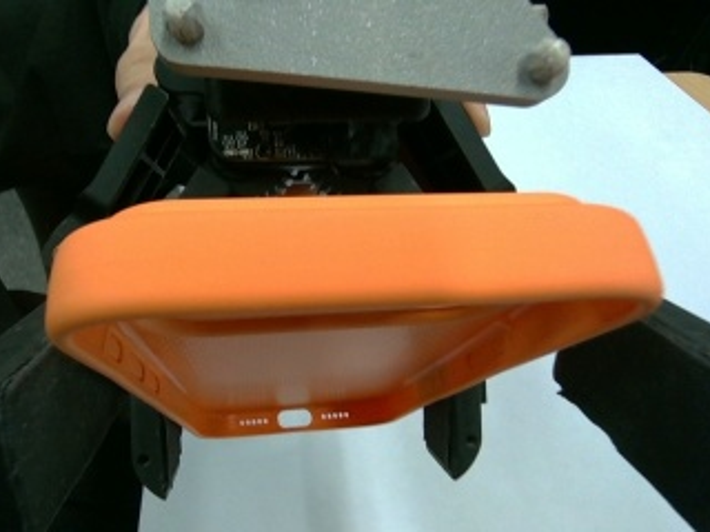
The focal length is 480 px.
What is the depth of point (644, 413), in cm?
7.2
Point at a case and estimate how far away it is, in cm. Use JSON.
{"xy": [353, 267], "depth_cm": 5.1}
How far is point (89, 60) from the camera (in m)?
0.248
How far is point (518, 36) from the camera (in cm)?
7.2
